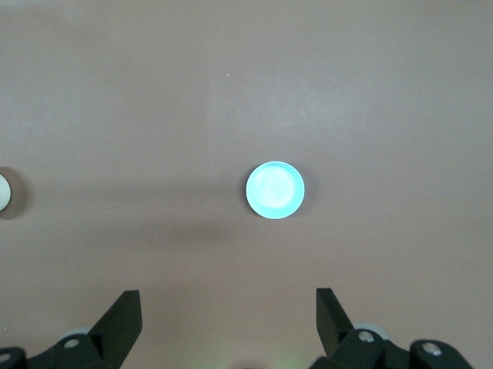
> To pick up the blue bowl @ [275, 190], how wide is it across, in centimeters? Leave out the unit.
12.1
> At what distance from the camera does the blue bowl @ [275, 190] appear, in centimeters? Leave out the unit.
63.6
